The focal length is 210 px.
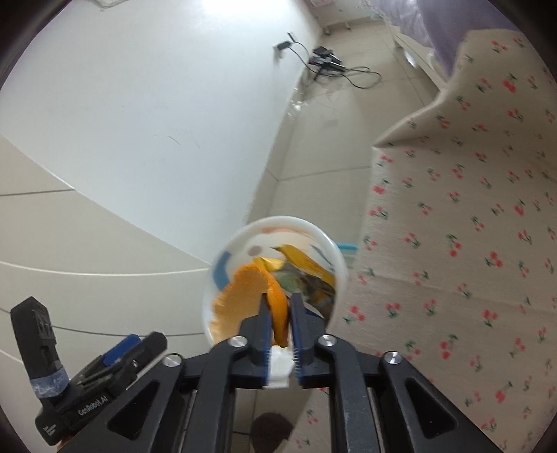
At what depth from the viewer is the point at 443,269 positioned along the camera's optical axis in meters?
0.130

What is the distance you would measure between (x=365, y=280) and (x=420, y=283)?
45mm

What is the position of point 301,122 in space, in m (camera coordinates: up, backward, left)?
(0.567, -0.875, -0.100)

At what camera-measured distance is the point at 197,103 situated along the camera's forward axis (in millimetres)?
474

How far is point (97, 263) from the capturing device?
8.89 inches

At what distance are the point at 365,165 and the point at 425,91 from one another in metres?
0.532

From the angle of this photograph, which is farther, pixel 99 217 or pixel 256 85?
pixel 256 85

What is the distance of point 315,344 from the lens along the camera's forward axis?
0.241 ft

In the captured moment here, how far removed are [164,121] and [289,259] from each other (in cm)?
45.5

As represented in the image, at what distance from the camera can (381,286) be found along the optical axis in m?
0.153

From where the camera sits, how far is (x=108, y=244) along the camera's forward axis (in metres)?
0.242

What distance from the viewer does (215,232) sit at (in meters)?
0.557

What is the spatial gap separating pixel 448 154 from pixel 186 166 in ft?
1.727

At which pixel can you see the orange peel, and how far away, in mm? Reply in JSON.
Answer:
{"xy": [244, 300], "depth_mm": 140}

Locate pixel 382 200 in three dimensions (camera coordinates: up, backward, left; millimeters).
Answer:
(42, -181, -95)

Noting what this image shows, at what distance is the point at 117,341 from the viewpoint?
0.232 m

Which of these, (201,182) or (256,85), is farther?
(256,85)

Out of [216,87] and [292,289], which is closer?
[292,289]
